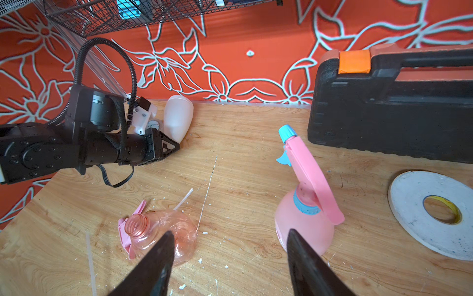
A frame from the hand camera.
please estimate depth for the black tool case located at <391, 109>
Answer: 23.8 cm
Which way and how far, horizontally and vertically, to line the fingers up with the black tool case located at <391, 109>?
Answer: right by 22.8 cm; up by 2.3 cm
